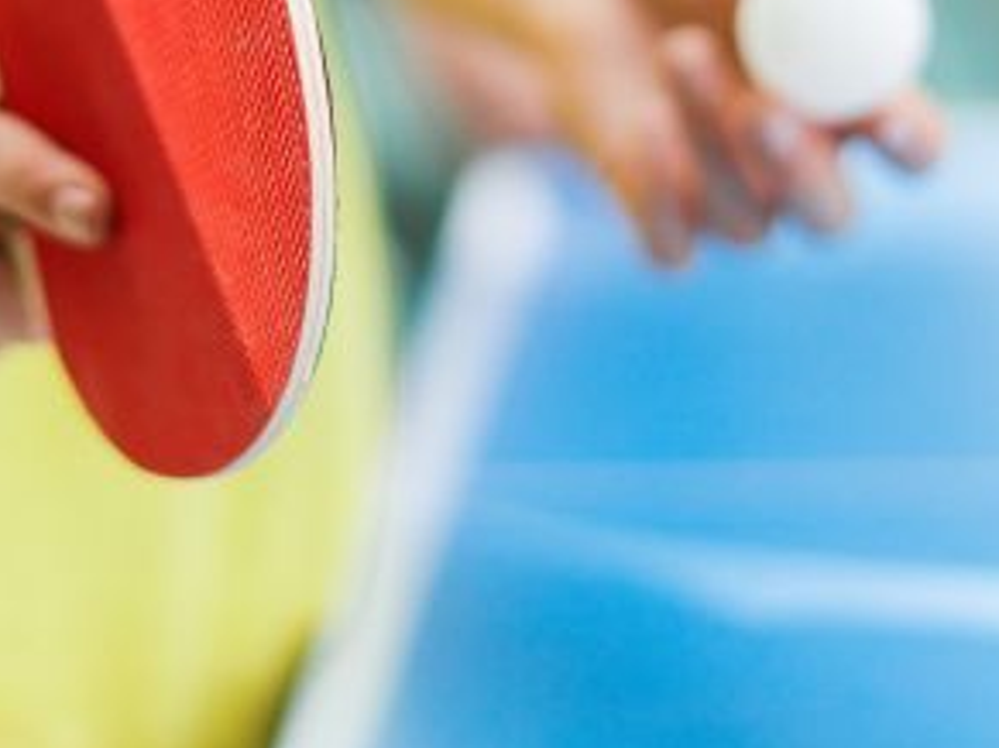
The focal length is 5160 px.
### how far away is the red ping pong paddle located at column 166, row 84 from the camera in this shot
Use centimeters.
Approximately 90.7 cm.

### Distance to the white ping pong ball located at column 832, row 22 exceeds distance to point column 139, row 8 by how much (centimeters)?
Looks like 22.9 cm.

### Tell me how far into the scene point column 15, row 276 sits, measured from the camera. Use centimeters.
Looks like 94.3 cm.

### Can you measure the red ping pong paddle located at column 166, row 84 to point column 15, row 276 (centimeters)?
Around 5.8 cm, point to point.

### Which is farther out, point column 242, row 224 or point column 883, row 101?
Point column 883, row 101 is more distant.

